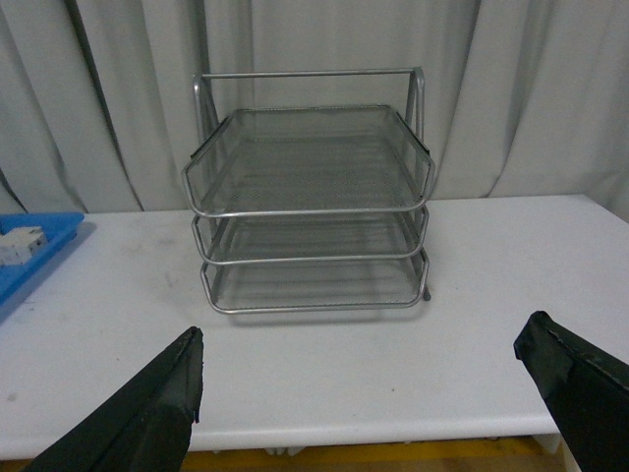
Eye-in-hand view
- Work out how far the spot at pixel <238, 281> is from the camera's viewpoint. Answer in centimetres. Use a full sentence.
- The z-distance from the camera to the spot at pixel <238, 281> is 55.2 centimetres.
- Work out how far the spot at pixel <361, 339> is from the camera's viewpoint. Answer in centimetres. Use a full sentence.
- The distance from the camera to the spot at pixel <361, 339> is 45.6 centimetres.
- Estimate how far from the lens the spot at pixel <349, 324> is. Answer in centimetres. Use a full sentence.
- The spot at pixel <349, 324> has a depth from the camera of 47.7 centimetres.
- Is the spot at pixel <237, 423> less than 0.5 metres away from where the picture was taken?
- Yes.
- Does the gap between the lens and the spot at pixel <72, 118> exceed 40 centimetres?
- Yes.
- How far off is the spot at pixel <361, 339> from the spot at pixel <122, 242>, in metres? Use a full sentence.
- A straight line from the spot at pixel <122, 242> to the spot at pixel <361, 339> would be 0.435 metres long.
